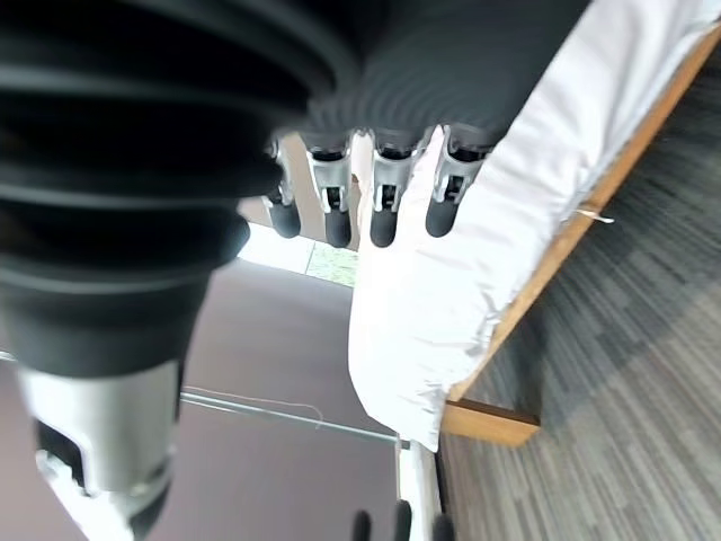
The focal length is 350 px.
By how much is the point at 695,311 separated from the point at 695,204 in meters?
0.223

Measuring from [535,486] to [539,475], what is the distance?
0.036 m

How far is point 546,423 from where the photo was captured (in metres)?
1.006

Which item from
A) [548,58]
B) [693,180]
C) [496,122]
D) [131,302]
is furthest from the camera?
[693,180]

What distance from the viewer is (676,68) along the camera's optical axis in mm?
439

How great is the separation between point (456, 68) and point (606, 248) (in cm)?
107.0

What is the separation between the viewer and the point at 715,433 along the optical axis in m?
0.588

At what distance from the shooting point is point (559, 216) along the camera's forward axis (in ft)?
1.762

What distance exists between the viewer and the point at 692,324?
67.0 centimetres

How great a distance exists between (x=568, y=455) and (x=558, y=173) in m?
0.753

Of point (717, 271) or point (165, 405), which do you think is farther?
point (717, 271)

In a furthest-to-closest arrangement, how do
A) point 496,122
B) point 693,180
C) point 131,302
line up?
point 693,180 → point 496,122 → point 131,302

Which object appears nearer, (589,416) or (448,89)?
(448,89)

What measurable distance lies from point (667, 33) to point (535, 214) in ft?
0.817

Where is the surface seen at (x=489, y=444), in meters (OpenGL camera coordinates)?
(0.522, -0.561, -1.276)

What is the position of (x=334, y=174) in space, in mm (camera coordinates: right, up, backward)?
(-5, 55, -172)

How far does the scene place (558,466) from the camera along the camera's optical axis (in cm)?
92.3

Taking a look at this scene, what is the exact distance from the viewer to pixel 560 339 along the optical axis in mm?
1028

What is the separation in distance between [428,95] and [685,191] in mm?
966

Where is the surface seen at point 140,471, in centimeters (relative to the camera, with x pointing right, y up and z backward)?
(-4.6, -4.2, -8.1)

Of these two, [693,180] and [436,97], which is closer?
[436,97]

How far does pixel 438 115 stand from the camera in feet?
0.329

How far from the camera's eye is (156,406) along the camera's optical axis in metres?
0.078
